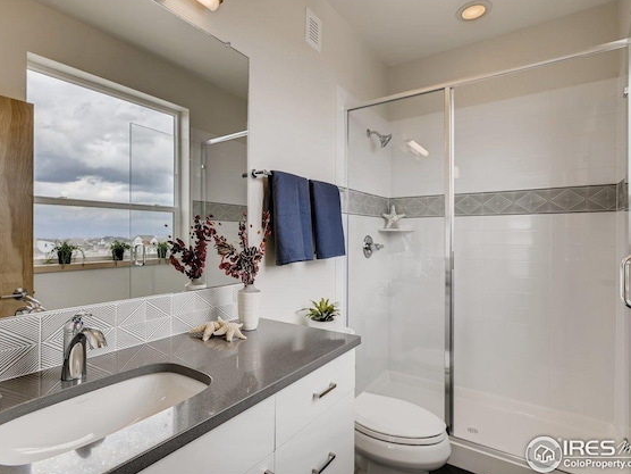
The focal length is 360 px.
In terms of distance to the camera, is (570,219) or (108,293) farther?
(570,219)

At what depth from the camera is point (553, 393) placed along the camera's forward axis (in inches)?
91.8

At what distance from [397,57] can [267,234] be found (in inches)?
82.1

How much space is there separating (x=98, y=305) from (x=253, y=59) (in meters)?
1.22

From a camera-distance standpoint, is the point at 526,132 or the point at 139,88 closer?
the point at 139,88

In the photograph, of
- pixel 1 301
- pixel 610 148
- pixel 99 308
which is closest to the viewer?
pixel 1 301

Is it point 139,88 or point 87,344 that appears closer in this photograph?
point 87,344

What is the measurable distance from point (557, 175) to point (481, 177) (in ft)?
1.43

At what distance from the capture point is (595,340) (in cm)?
223

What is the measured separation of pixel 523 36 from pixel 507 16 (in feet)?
0.83

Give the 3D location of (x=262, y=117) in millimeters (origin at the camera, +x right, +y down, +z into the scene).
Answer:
(-247, -553, 1643)

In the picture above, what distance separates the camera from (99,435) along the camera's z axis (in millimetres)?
807

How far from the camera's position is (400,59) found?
9.51 ft

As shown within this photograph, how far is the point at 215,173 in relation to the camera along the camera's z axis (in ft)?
4.66

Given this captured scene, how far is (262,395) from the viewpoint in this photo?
832mm

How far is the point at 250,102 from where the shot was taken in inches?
62.0

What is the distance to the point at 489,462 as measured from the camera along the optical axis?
74.6 inches

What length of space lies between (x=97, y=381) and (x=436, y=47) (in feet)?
9.67

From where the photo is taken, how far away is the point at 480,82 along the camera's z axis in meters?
2.35

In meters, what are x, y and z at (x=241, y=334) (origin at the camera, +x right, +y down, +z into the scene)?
(-0.26, 0.34, 1.23)

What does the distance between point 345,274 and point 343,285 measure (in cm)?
8

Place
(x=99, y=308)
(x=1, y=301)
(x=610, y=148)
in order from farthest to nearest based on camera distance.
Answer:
(x=610, y=148) → (x=99, y=308) → (x=1, y=301)

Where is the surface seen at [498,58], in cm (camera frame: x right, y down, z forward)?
(130, -127, 259)
